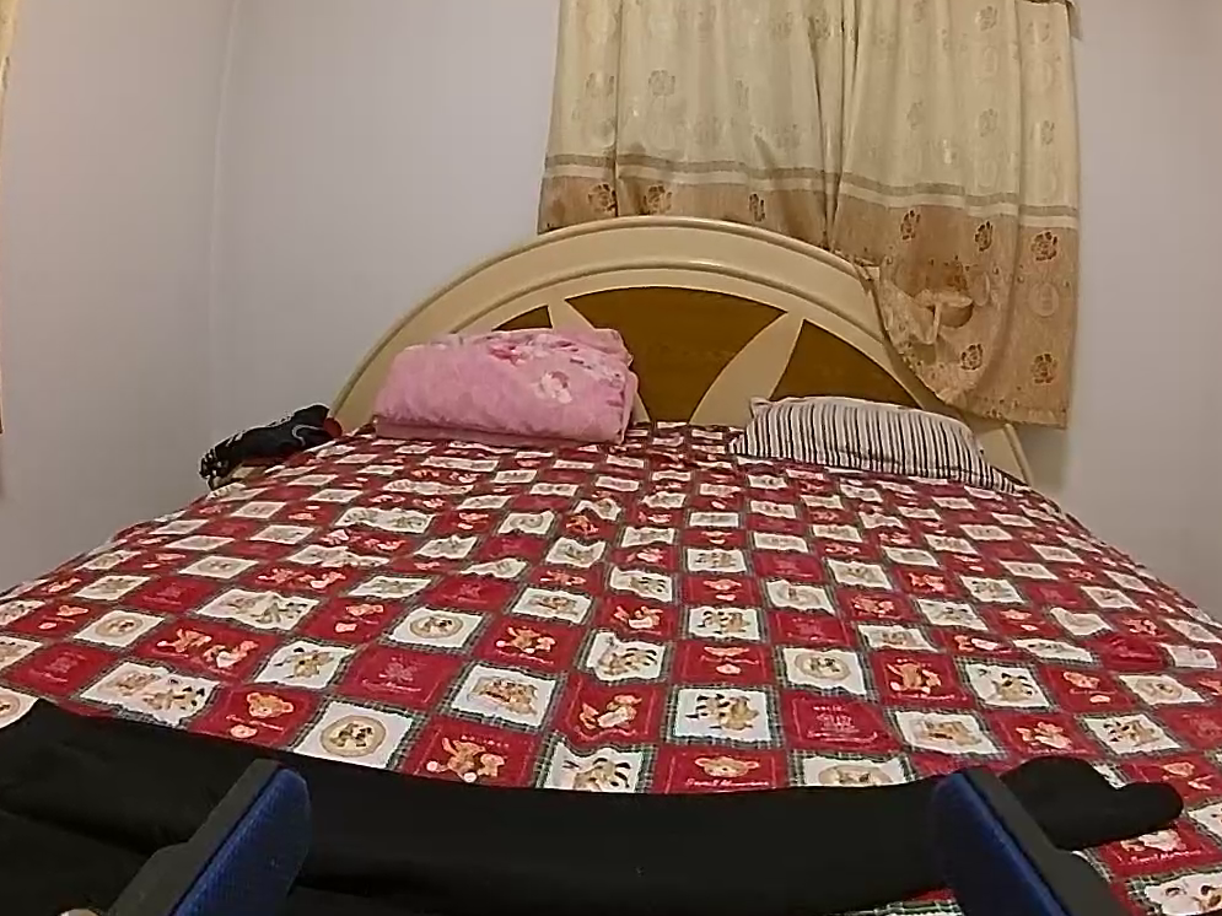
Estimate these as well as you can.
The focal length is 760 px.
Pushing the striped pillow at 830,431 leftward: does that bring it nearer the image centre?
yes
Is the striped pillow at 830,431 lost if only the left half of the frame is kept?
yes
